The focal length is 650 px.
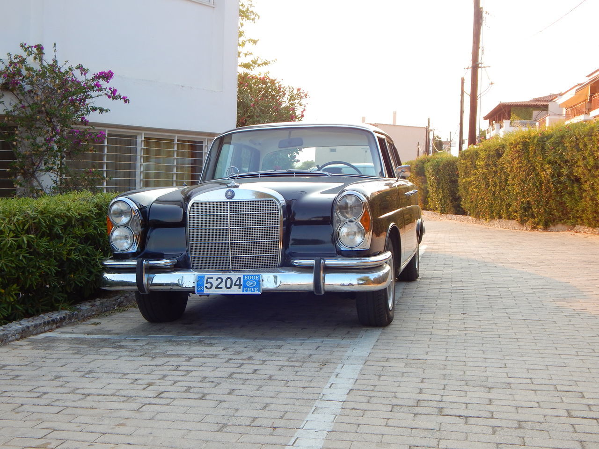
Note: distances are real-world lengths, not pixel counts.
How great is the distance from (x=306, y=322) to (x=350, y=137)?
1.87 m

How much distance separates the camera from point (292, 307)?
6586mm

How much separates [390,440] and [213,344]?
2.24 metres

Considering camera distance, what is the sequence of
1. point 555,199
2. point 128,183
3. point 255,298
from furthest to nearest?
point 555,199, point 128,183, point 255,298

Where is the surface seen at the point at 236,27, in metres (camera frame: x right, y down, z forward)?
(-1.36, -4.26, 14.03)

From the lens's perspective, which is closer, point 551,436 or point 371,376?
point 551,436

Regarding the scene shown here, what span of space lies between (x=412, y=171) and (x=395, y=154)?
957 inches

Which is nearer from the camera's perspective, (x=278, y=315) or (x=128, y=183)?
(x=278, y=315)

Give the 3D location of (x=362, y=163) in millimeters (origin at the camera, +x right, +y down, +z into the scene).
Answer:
(616, -594, 6297)

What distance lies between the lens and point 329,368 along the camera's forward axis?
4375mm

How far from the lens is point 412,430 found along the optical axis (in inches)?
129

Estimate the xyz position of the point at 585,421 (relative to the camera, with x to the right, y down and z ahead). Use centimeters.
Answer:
(149, 103, 337)

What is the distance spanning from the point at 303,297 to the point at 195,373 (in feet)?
9.62

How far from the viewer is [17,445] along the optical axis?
10.3 feet

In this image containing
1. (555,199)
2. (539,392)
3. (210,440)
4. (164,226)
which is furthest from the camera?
(555,199)

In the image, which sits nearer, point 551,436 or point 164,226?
point 551,436

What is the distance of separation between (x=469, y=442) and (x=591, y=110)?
50596 mm

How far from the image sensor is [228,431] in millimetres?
3285

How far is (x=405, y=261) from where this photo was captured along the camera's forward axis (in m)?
6.66

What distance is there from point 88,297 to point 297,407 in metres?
3.82

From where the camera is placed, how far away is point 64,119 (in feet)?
33.4

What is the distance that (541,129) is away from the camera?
16078mm

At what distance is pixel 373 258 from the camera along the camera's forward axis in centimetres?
499
